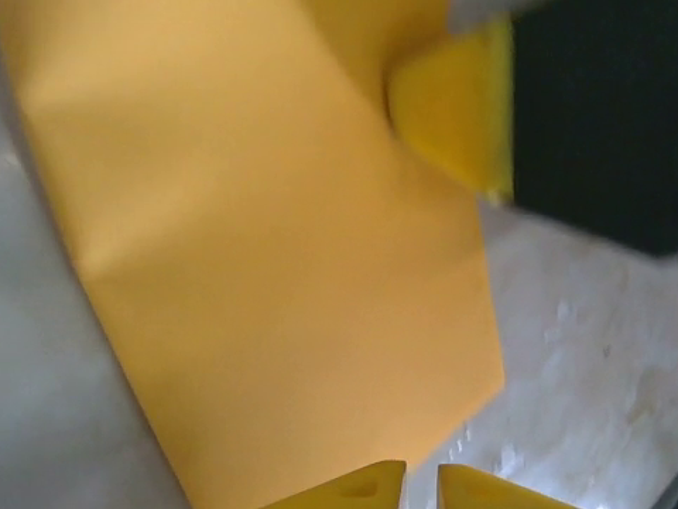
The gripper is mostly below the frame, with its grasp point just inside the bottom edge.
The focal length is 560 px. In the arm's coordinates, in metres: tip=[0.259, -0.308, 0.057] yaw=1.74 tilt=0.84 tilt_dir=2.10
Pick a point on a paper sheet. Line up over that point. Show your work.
Paper sheet: at (281, 272)
Spot straight below the gripper: (281, 415)
Gap right in the image: about 0.001 m
Gap up in the image: about 0.032 m
Image right, in the arm's axes = (cos(yaw), sin(yaw)) = (cos(1.74), sin(1.74)) = (-0.168, 0.986)
Image up, in the arm's axes = (-sin(yaw), cos(yaw)) = (-0.986, -0.168)
Move = gap right * image right + gap up * image up = 0.001 * (-0.168, 0.986) + 0.032 * (-0.986, -0.168) = (-0.032, -0.004) m
Target = tip + move = (0.259, -0.308) + (-0.032, -0.004) = (0.227, -0.312) m
Length of the move = sqrt((-0.032)^2 + (-0.004)^2) = 0.032 m
Lined up before moving (within 0.02 m)? 0.032 >= 0.02, so no
